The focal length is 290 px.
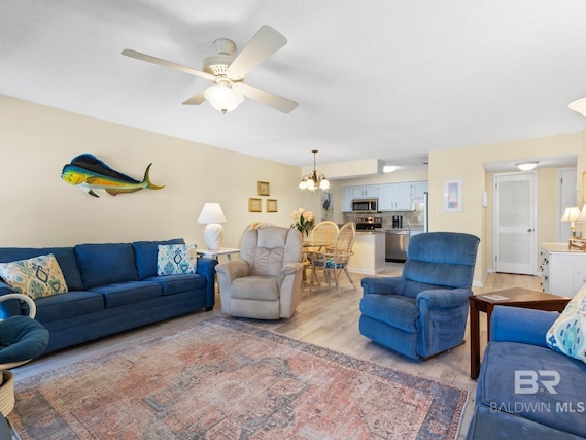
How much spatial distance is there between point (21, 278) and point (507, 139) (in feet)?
19.7

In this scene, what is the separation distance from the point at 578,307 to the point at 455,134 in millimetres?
3221

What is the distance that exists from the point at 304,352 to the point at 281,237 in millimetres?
1516

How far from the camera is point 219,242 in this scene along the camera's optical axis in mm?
4350

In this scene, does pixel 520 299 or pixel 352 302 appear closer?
pixel 520 299

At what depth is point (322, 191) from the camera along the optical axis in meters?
7.52

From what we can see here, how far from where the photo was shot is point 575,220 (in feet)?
10.0

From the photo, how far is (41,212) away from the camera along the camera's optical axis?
3.06m

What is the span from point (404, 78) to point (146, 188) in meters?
3.30

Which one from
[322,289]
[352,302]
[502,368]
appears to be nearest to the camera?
[502,368]

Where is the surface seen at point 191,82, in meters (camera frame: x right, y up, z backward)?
(-0.87, 1.17, -2.50)

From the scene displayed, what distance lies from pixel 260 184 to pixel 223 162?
929 mm

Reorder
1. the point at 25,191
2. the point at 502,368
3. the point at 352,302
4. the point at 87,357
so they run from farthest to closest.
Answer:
the point at 352,302, the point at 25,191, the point at 87,357, the point at 502,368

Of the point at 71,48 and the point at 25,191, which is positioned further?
the point at 25,191

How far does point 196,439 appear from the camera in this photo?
1.52m

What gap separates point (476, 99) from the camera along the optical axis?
9.44 feet

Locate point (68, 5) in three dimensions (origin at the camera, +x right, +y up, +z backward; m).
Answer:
(-1.23, 1.17, -1.61)

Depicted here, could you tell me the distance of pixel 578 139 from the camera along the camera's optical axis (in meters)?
4.05

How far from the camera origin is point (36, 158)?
9.86ft

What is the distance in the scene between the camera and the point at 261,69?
228cm

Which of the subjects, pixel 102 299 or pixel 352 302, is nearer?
pixel 102 299

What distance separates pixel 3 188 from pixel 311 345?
328cm

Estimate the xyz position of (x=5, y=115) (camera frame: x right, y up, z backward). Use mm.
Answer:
(-2757, 998, -2804)
